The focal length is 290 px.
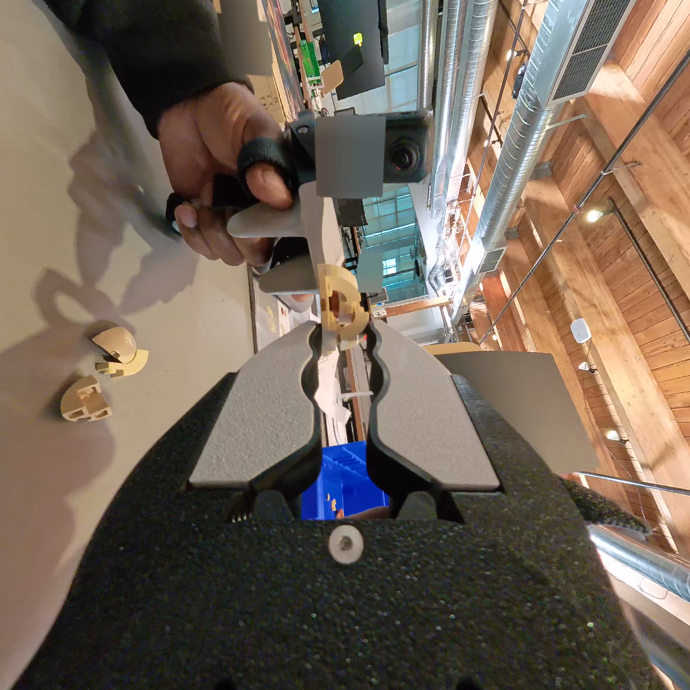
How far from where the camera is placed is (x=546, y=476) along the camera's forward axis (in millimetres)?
65

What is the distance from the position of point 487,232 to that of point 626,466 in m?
3.384

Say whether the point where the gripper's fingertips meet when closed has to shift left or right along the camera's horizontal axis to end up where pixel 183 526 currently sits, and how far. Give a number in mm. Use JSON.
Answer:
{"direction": "left", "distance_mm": 31}

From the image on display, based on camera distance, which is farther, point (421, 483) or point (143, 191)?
point (143, 191)

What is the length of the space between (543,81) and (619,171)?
3.118 feet

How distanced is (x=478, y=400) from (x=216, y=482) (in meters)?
0.072

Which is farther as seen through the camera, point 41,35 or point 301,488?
point 41,35

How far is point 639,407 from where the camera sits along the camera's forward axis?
282.5 cm

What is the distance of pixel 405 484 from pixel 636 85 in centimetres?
407.3

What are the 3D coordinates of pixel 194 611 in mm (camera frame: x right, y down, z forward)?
(-22, 39, 42)

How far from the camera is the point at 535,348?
4.344m

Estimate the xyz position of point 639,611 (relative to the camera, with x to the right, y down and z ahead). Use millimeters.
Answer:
(2831, 2555, 2779)

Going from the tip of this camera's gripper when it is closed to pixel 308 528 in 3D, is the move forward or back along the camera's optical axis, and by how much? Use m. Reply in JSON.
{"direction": "back", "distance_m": 0.092}

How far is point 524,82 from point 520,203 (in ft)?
6.918

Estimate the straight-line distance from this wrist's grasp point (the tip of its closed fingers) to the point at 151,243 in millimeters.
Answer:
160

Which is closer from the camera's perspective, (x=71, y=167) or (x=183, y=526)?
(x=183, y=526)

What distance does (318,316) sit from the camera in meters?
0.646

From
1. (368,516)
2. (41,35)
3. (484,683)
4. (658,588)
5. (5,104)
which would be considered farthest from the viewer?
(658,588)

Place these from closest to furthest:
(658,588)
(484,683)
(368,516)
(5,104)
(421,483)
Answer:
(484,683) < (421,483) < (368,516) < (5,104) < (658,588)

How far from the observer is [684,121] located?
2.161m

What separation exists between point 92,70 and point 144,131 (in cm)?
3.8

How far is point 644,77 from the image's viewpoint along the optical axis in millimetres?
2364

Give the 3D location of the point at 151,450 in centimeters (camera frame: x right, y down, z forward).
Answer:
(-4.6, 2.5, 6.9)

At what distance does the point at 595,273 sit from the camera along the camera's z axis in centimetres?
328.6

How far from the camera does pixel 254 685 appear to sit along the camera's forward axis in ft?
0.119

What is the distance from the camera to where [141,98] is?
0.596ft

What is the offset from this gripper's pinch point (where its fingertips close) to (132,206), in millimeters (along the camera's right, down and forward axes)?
(-142, -83, 49)
